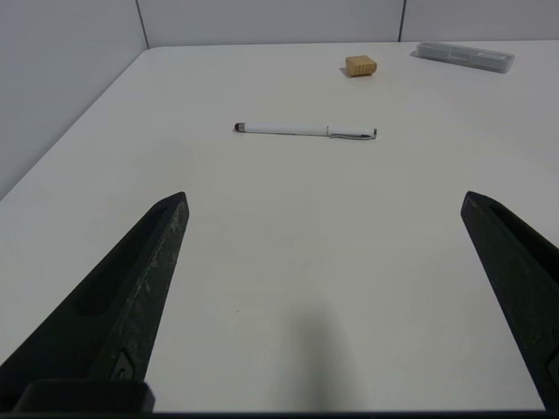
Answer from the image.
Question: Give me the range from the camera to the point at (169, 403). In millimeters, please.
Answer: 210 mm

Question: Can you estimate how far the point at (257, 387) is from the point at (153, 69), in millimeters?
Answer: 507 mm

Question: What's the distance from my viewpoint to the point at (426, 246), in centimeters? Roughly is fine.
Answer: 28 cm

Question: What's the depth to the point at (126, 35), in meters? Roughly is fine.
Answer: 0.58 m

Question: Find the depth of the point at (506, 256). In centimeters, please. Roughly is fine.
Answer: 10 cm

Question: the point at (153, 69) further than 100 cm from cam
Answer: No

